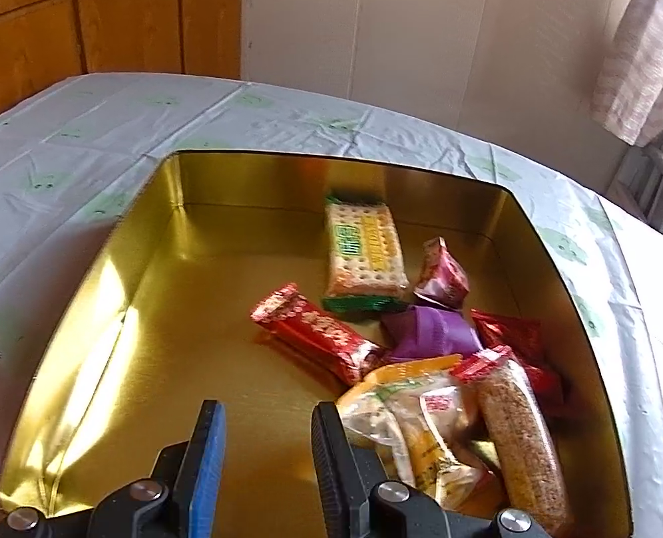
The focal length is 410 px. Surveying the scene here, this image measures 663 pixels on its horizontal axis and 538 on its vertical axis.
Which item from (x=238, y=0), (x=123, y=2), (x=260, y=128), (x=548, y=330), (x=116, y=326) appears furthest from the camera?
(x=238, y=0)

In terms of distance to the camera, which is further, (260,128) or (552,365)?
(260,128)

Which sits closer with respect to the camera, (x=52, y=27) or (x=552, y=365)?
(x=552, y=365)

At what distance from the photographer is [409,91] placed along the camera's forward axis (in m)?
1.298

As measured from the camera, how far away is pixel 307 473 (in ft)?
0.595

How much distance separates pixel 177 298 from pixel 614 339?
34.3cm

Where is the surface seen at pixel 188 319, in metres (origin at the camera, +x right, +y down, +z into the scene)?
(-0.087, 0.031, 0.238)

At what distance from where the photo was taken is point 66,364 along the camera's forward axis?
0.166 metres

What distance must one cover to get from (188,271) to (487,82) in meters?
1.272

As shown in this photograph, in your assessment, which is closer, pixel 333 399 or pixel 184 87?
pixel 333 399

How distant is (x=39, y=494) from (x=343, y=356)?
171mm

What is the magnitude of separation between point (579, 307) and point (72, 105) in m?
0.667

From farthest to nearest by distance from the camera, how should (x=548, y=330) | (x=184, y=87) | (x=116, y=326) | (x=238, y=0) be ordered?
(x=238, y=0)
(x=184, y=87)
(x=548, y=330)
(x=116, y=326)

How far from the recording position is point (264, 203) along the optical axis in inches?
12.85

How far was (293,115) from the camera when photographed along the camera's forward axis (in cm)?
47.6

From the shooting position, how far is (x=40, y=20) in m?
0.520

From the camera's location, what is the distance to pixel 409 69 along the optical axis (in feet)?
4.089

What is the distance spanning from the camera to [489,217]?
328mm

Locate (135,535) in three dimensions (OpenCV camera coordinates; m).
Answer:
(-0.033, 0.047, 0.054)

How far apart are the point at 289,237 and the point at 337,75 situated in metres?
1.225

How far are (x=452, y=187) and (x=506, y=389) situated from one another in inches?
7.08

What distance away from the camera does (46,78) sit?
1.966ft

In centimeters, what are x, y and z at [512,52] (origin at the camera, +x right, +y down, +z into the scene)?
(60.4, -69.3, 109.1)
